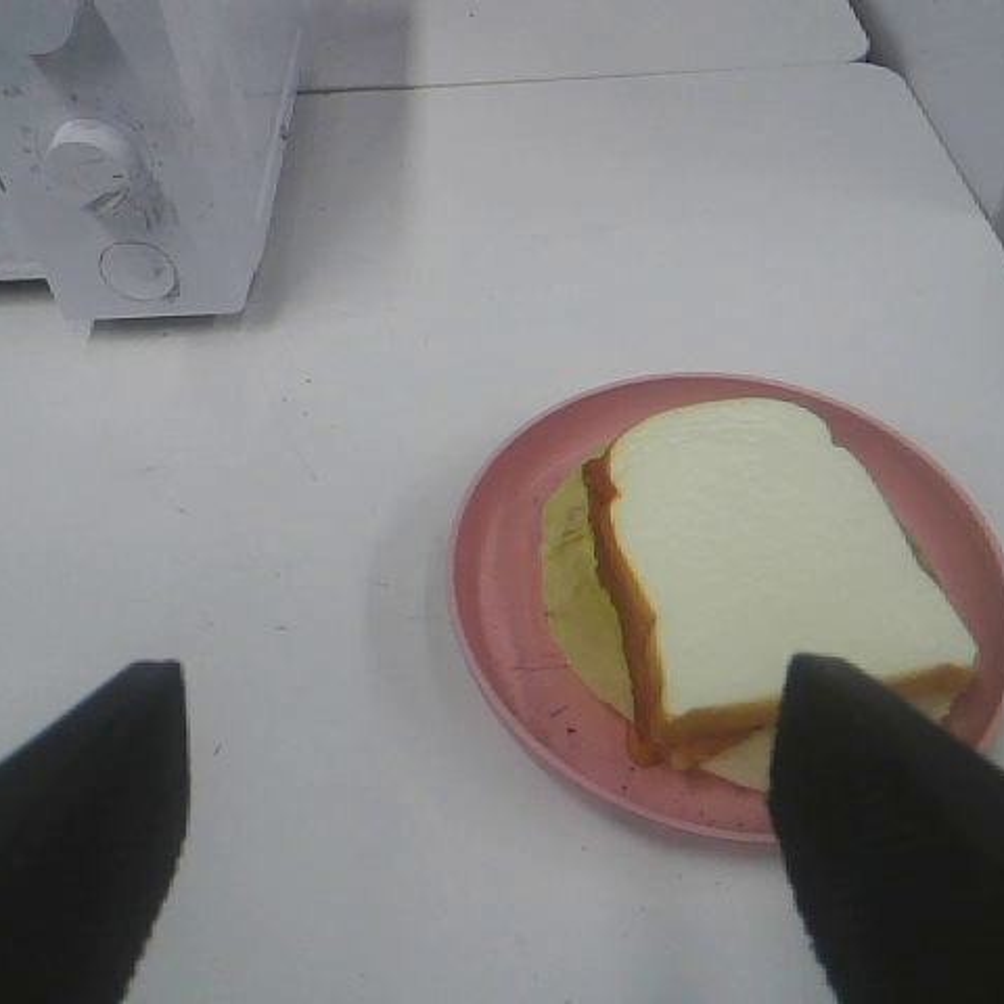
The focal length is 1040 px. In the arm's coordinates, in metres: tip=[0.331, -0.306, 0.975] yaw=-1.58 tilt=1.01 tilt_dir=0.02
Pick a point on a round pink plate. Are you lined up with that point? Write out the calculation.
Round pink plate: at (503, 607)
Spot straight below the gripper: below the picture
Error right in the picture ≈ 0.006 m
Error up in the picture ≈ 0.157 m
Picture right, in the arm's axes = (cos(yaw), sin(yaw)) = (cos(-1.58), sin(-1.58)) = (-0.009, -1.000)
Picture up, in the arm's axes = (-sin(yaw), cos(yaw)) = (1.000, -0.009)
Move = error right · picture right + error up · picture up = 0.006 · (-0.009, -1.000) + 0.157 · (1.000, -0.009) = (0.157, -0.007) m
New position = tip + move = (0.331, -0.306) + (0.157, -0.007) = (0.488, -0.313) m
Distance to move = √(0.157² + (-0.007)²) = 0.157 m
Lined up (within 0.02 m)? 0.157 ≥ 0.02, so no
